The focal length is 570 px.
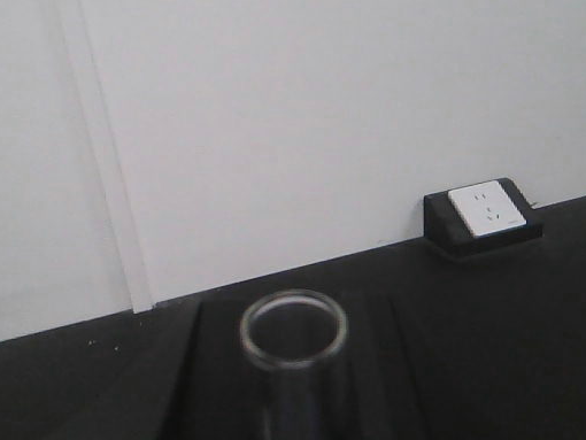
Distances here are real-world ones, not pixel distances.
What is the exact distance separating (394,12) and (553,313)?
0.423 metres

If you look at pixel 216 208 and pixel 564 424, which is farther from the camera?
pixel 216 208

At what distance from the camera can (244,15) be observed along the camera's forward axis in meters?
0.684

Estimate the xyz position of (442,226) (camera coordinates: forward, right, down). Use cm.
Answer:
(82.2, 21.7, 1.0)

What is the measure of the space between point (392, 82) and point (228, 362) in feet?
2.379

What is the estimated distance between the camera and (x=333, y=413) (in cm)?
8.8

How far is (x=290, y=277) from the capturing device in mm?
805

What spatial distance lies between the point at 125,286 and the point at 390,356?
710mm

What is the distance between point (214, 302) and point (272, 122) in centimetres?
64.4

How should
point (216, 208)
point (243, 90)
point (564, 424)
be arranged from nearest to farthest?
point (564, 424), point (243, 90), point (216, 208)

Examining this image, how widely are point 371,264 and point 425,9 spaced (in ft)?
1.174

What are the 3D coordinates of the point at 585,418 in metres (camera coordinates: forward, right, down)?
(0.517, 0.260, 0.176)

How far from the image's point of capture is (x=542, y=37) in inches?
32.25

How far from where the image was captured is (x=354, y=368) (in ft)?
0.309

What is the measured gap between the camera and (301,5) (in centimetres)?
70.0

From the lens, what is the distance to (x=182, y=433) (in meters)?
0.082

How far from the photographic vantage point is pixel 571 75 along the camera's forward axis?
85.7cm

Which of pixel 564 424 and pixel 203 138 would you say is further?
pixel 203 138

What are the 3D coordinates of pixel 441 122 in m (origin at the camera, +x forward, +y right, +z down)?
(0.818, 0.216, -0.142)

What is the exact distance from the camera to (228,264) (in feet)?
2.616

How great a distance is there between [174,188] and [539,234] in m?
0.524

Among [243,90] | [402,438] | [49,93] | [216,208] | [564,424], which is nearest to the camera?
[402,438]

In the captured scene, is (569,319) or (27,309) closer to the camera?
(569,319)
